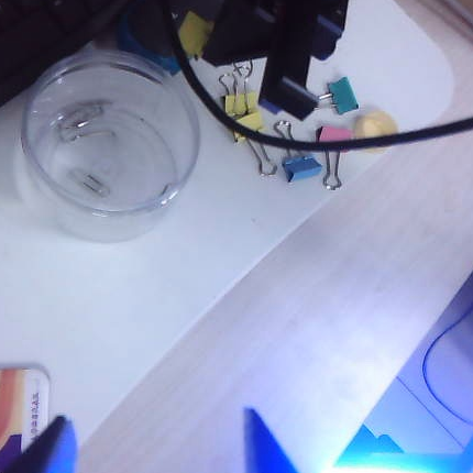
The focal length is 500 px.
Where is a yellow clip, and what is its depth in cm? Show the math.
Pixel: (194, 32)
Edge pixels: (185, 51), (202, 18)
Size in the image = sqrt((202 - 185)**2 + (51 - 18)**2) = 37 px
Actual size ~ 2.2 cm
Depth = focal length * actual size / size in the image = 500 * 2.2 / 37 = 29.7 cm
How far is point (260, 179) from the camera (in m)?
0.370
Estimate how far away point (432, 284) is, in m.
0.453
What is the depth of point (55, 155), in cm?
33.2
